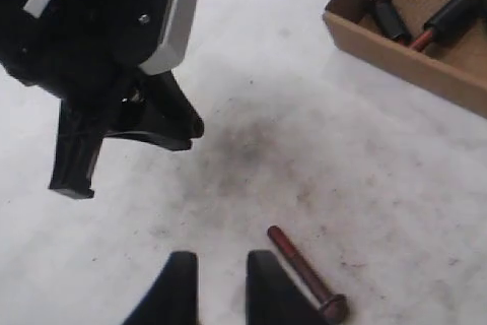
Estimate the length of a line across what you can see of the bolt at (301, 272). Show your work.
Real span ≈ 6.9 cm
Opposite edges: (271, 240), (345, 318)
Span in pixels = √((345 - 271)² + (318 - 240)²) = 108 px
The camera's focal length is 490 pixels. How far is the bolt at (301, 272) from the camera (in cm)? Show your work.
Distance from the camera = focal length · real span / span in pixels = 490 · 6.9 / 108 = 31.3 cm
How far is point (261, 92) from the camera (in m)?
0.408
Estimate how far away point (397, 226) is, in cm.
31.6
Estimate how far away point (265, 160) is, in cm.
37.6
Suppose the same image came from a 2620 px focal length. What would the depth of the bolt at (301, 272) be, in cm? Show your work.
Distance from the camera = focal length · real span / span in pixels = 2620 · 6.9 / 108 = 167.4 cm
